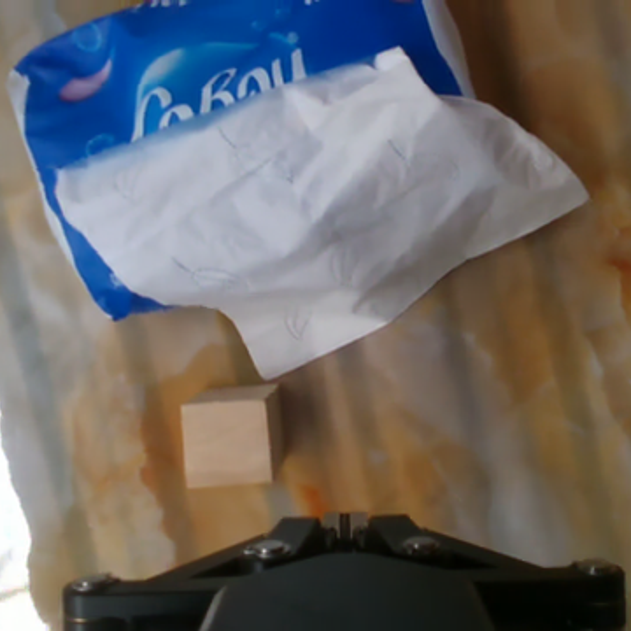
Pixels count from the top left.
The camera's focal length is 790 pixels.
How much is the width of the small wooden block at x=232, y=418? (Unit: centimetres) Approximately 3.3 centimetres.
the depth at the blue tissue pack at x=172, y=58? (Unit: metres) Approximately 0.247 metres.
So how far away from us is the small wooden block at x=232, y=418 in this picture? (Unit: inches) Approximately 10.8 inches.
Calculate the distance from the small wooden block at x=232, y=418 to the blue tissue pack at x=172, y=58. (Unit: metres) Approximately 0.120 metres.
